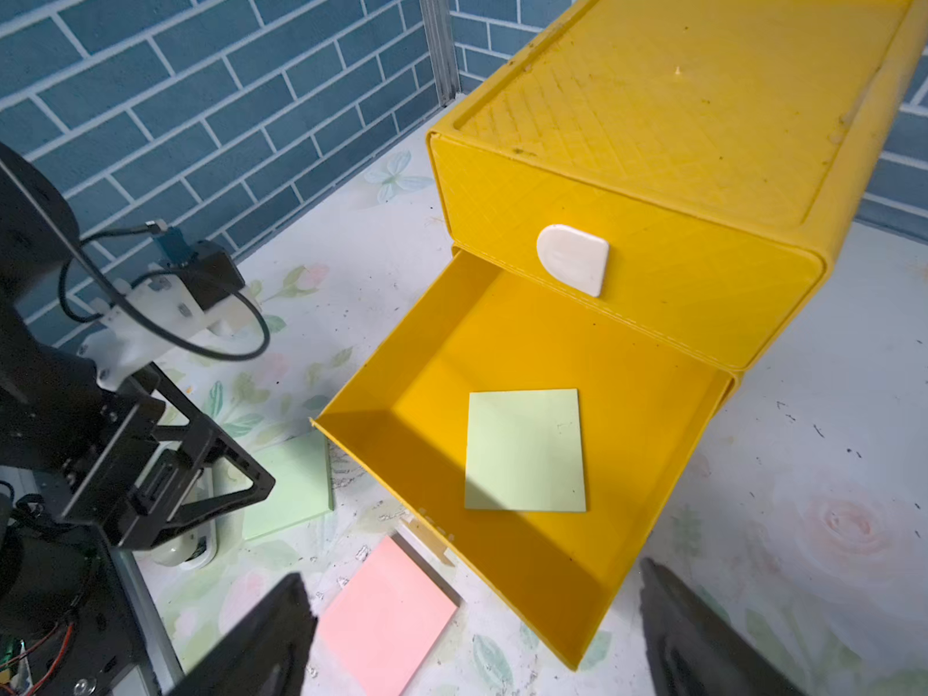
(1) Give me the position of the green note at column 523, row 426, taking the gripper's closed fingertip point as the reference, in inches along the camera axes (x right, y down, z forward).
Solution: (1.6, -0.3, 6.9)
